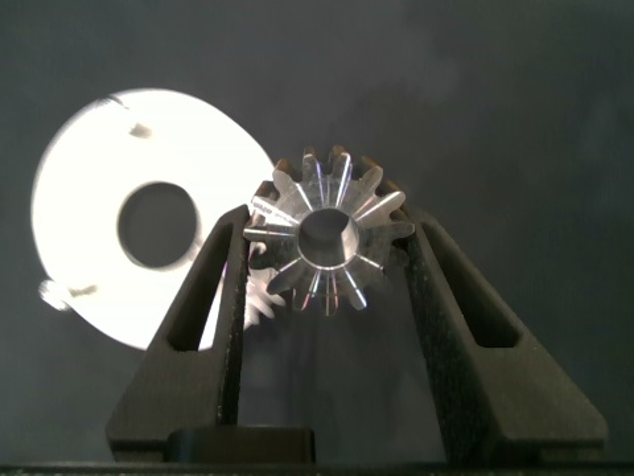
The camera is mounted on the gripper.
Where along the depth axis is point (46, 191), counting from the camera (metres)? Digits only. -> 0.221
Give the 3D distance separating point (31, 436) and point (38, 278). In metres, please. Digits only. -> 0.101
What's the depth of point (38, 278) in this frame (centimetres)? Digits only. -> 23.6
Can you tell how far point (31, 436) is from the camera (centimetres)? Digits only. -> 24.8
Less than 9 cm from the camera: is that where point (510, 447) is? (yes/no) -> Yes.
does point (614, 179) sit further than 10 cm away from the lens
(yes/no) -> Yes.
